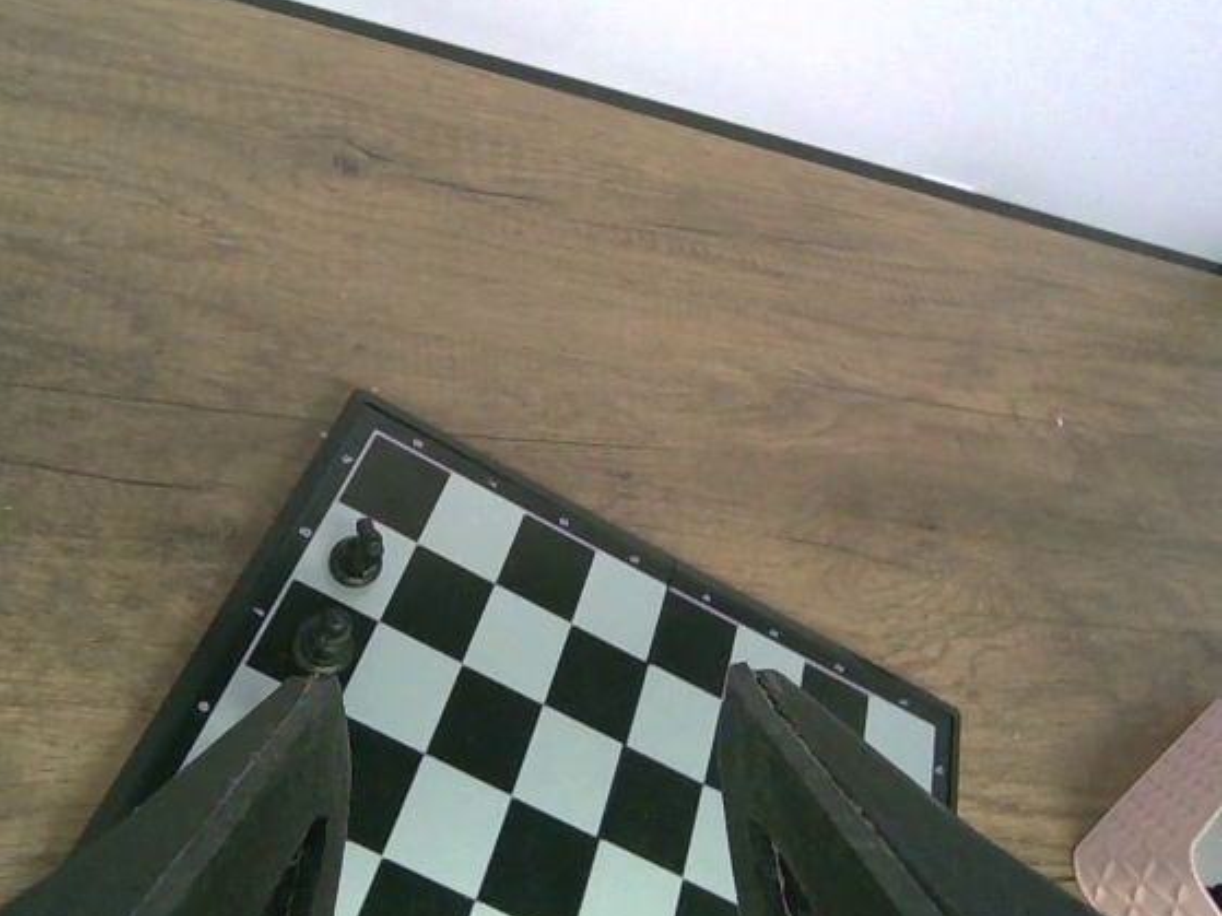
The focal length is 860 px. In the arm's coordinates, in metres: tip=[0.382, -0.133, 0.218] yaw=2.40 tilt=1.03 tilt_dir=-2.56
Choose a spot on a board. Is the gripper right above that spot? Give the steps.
Board: at (534, 676)
Going straight down, the gripper lands at: (288, 858)
Offset right in the image ≈ 0.074 m
Offset up in the image ≈ 0.057 m
Image right, in the arm's axes = (cos(yaw), sin(yaw)) = (cos(2.40), sin(2.40)) = (-0.737, 0.675)
Image up, in the arm's axes = (-sin(yaw), cos(yaw)) = (-0.675, -0.737)
Move = offset right * image right + offset up * image up = 0.074 * (-0.737, 0.675) + 0.057 * (-0.675, -0.737) = (-0.093, 0.008) m
Goal = tip + move = (0.382, -0.133) + (-0.093, 0.008) = (0.289, -0.125) m
Length of the move = sqrt((-0.093)^2 + 0.008^2) = 0.093 m
Lined up (within 0.02 m)? 0.093 >= 0.02, so no
